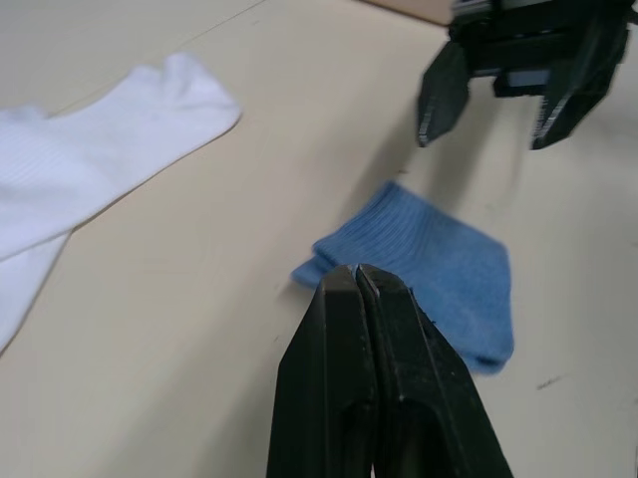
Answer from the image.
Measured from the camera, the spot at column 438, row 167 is 27.5 centimeters away.
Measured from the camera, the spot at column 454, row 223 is 23.6 centimeters away.
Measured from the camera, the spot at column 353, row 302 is 7.5 centimeters away.
